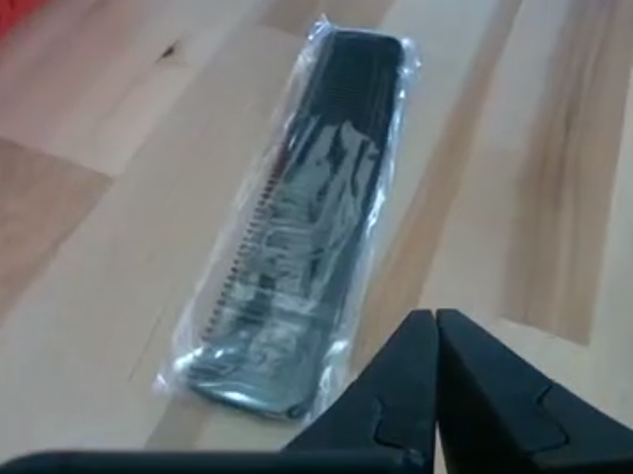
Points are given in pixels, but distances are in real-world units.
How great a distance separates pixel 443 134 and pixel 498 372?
0.108 meters

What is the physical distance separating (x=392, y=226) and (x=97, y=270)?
74mm

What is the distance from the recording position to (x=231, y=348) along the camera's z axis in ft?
0.441

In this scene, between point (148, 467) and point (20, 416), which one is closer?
point (148, 467)

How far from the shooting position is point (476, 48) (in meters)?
0.190

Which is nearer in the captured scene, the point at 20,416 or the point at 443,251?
the point at 20,416

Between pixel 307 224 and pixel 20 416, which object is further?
pixel 307 224

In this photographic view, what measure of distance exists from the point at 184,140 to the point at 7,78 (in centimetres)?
5.7

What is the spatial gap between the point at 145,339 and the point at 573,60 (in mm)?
162

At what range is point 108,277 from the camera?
0.145m

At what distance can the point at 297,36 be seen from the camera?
19.2 cm

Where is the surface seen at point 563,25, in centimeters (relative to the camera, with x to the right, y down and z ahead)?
(9.0, -7.7, 19.8)

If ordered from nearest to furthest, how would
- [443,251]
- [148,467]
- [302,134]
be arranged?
[148,467] < [443,251] < [302,134]

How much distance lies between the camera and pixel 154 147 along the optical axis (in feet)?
0.545

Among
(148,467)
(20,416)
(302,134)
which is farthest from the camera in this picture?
(302,134)

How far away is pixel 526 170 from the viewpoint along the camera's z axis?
0.534 ft

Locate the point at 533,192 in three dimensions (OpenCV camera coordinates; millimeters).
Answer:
(63, -13, 158)

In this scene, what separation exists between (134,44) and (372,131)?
0.267 ft

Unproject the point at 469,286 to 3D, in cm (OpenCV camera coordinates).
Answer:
(3.9, 1.3, 14.3)

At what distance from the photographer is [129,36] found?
0.190 m

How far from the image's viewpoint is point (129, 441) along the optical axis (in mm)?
124

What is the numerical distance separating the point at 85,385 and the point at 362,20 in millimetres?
142

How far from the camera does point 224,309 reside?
140mm
